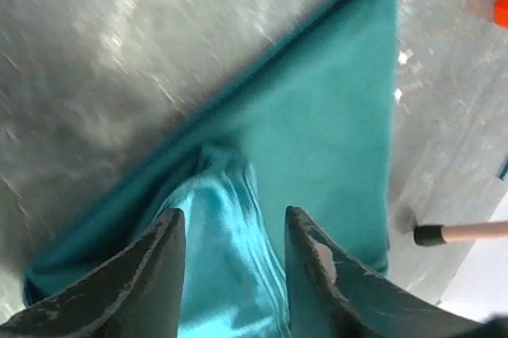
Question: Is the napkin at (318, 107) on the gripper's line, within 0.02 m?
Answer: no

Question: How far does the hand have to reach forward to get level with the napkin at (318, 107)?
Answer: ~0.059 m

